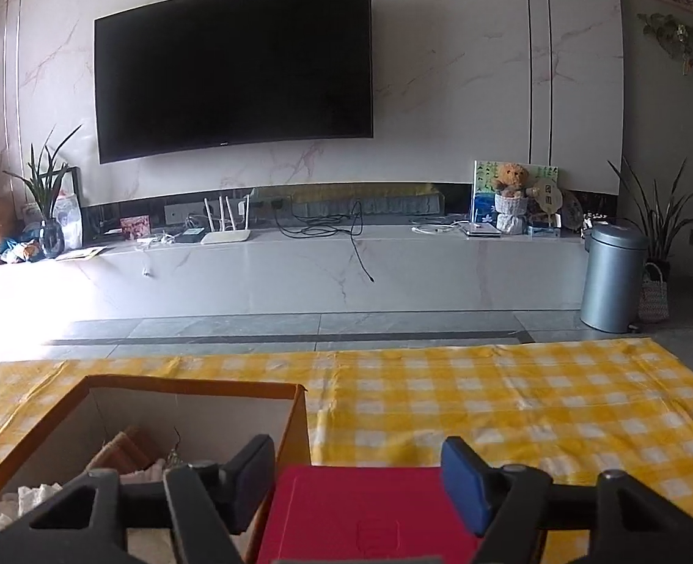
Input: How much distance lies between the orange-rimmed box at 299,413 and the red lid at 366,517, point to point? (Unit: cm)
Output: 13.3 cm.
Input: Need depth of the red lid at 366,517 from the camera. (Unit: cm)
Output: 20.7 cm.
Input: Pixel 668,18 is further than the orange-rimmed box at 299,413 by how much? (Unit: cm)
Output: 121.1 cm.
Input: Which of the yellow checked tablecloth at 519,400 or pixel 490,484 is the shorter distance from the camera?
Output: Pixel 490,484.
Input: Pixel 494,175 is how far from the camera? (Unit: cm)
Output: 181.3 cm.
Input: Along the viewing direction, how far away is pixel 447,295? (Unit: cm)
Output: 174.9 cm.
